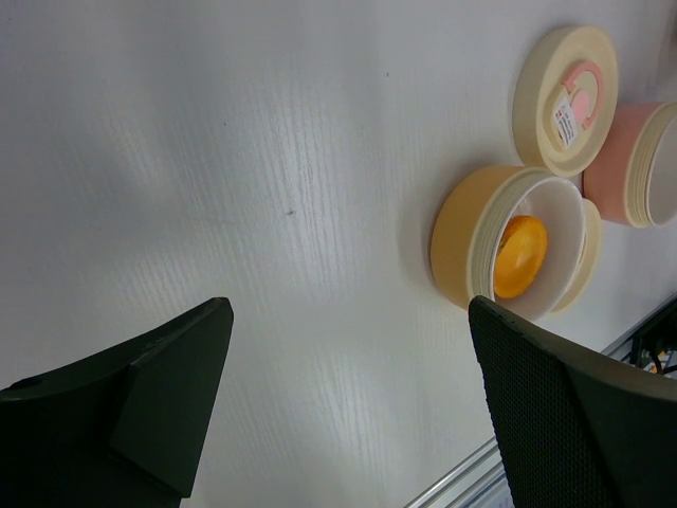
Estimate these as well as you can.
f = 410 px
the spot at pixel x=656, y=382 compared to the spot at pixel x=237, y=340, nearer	the spot at pixel x=656, y=382
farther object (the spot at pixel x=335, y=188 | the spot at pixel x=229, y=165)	the spot at pixel x=335, y=188
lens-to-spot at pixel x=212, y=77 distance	19 centimeters
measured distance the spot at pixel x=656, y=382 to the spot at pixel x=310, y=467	27 centimeters
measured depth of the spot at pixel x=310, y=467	30 centimeters
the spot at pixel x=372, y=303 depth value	29 centimeters
